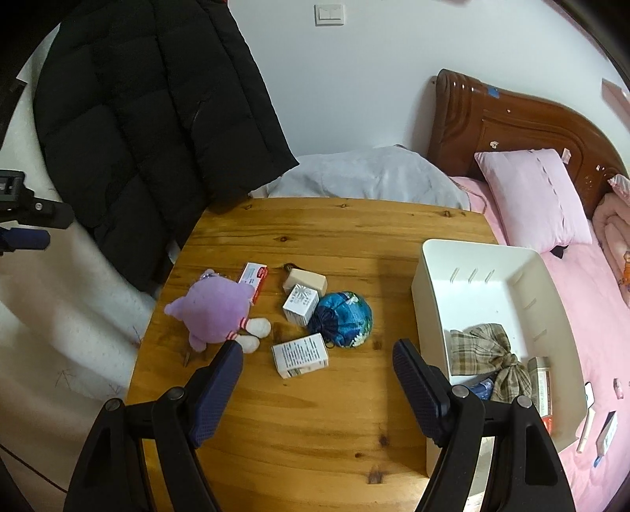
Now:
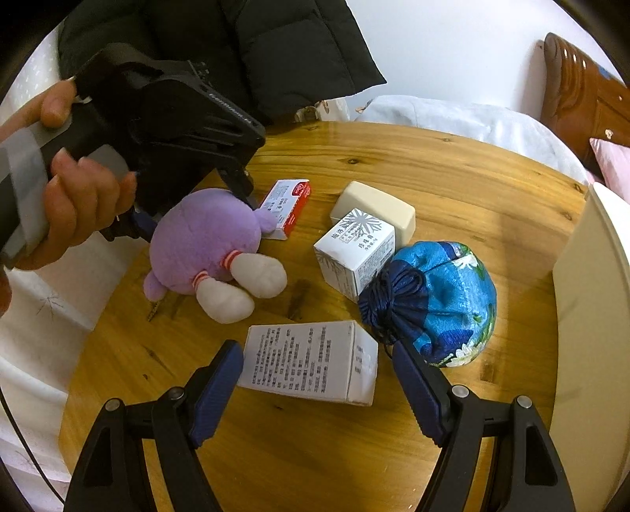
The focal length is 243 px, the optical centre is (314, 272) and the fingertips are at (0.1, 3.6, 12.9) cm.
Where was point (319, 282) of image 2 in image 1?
[285, 322]
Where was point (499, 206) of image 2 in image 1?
[377, 253]
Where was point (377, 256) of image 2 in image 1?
[312, 306]
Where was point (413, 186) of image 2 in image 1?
[323, 253]
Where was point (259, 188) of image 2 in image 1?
[229, 267]
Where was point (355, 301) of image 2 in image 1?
[305, 328]
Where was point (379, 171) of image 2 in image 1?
[301, 245]
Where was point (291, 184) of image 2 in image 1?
[256, 268]
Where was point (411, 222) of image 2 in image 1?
[324, 284]
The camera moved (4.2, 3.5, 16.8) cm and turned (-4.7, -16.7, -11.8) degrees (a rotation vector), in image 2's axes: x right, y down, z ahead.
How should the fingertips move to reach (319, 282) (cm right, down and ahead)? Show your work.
In image 1: (285, 322)
Lens distortion: too large to triangulate
Estimated depth ≈ 18.2 cm
Right of the camera = (x − centre x) × depth ÷ focal length = (319 − 314) × 18.2 ÷ 243 = 0.4 cm
Down from the camera = (y − centre y) × depth ÷ focal length = (282 − 272) × 18.2 ÷ 243 = 0.7 cm
From the fingertips = (right, down, depth) − fingertips = (0.4, 0.7, 18.2) − (0.1, 3.6, 12.9) = (0.3, -2.9, 5.3) cm
Would the fingertips close on that exact spot? no
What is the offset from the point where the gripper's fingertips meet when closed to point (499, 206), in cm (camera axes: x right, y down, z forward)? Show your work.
In image 1: (377, 253)
Lens distortion: too large to triangulate
Estimated depth ≈ 17.6 cm
Right of the camera ≈ 17.7 cm
Down from the camera ≈ -6.4 cm
From the fingertips = (right, down, depth) − fingertips = (17.7, -6.4, 17.6) − (0.1, 3.6, 12.9) = (17.6, -10.0, 4.7) cm
Would the fingertips close on that exact spot? no
